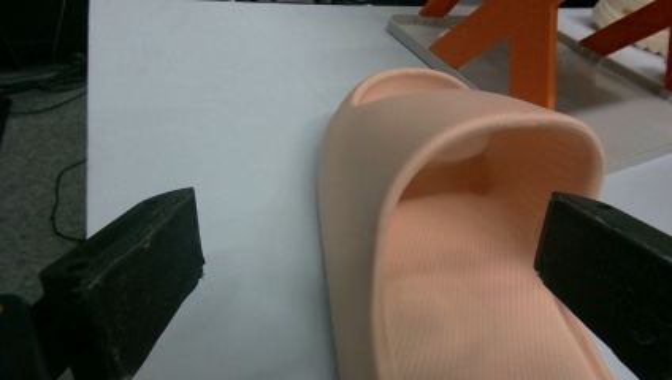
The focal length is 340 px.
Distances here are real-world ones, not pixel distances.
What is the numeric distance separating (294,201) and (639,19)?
0.422 m

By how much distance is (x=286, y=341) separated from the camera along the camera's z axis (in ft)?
0.432

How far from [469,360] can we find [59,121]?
1.355 metres

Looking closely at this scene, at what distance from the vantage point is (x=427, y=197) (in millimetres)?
190

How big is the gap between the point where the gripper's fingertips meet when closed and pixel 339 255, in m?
0.029

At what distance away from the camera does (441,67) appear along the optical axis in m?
0.308

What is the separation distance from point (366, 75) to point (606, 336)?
0.253 metres

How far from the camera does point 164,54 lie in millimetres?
260

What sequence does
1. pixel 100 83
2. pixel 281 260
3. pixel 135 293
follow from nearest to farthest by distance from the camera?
pixel 135 293 < pixel 281 260 < pixel 100 83

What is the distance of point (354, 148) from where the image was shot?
5.74 inches

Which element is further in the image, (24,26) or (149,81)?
(24,26)

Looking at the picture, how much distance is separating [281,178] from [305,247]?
4.7 centimetres

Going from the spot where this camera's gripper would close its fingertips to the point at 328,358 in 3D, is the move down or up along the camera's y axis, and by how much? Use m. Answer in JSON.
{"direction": "down", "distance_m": 0.058}

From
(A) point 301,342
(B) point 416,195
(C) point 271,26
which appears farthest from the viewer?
(C) point 271,26

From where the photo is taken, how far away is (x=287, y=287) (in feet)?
0.483

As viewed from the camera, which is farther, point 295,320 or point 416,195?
point 416,195

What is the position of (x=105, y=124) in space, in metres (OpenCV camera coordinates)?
(-0.133, -0.038, 0.197)

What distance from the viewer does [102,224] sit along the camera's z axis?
0.151 metres

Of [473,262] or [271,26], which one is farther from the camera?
[271,26]

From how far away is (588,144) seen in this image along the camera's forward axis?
4.83 inches

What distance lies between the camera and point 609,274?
7.2cm

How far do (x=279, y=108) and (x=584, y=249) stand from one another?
198mm

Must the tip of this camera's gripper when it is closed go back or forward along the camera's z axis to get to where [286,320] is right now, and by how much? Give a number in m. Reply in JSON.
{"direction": "forward", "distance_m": 0.025}

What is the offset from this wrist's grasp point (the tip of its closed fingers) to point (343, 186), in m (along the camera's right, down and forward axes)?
(-0.007, -0.008, 0.025)

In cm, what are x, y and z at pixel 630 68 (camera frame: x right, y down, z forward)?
(32.5, -13.3, 37.5)

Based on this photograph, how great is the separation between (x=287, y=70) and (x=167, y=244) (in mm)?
228

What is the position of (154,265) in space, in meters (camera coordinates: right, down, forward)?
(-0.036, 0.015, 0.068)
